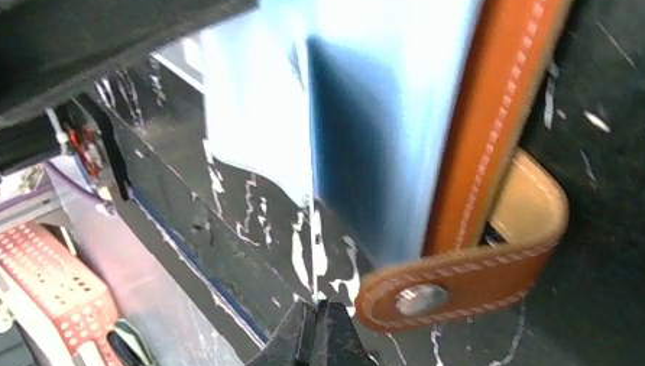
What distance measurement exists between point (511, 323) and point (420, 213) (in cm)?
3.7

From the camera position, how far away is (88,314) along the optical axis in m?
0.788

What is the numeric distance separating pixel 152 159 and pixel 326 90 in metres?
0.234

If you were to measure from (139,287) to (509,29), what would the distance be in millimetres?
538

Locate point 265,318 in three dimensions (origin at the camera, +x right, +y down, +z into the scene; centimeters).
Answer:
(-2.9, 7.0, 31.7)

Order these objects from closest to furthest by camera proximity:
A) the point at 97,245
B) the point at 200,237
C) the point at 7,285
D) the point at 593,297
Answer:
the point at 593,297, the point at 200,237, the point at 97,245, the point at 7,285

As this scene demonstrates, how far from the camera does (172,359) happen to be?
63.1 centimetres

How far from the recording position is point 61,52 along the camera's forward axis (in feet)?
0.507

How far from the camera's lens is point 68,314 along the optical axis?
769mm

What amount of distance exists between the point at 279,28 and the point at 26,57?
2.37 inches

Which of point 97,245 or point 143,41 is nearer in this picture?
point 143,41

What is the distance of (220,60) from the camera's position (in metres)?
0.191

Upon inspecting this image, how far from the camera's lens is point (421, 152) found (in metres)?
0.133

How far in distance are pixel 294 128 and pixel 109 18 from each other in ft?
0.170

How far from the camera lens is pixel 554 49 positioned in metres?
0.109

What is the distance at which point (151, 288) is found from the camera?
546 millimetres

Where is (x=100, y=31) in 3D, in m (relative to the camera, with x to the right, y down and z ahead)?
(-0.052, -0.035, 0.154)

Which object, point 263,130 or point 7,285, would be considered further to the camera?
point 7,285

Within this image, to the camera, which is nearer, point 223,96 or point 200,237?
point 223,96

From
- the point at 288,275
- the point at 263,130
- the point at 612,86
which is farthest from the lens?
the point at 288,275

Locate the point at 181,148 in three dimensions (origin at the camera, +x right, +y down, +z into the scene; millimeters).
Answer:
(-66, -16, 302)

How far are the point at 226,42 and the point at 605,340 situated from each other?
0.127m

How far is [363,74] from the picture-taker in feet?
0.459
